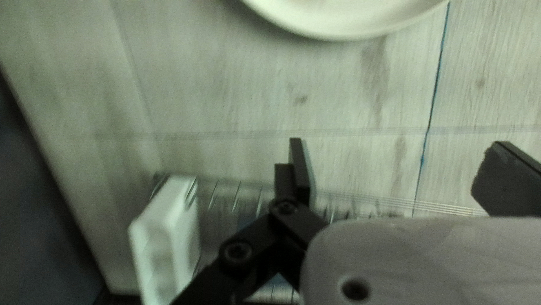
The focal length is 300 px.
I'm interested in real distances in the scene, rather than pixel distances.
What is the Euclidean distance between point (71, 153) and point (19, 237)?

~13.3 centimetres

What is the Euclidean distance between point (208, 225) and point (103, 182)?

~14.8 centimetres

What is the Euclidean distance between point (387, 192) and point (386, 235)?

~30.4 centimetres

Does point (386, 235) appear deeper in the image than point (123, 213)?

nope

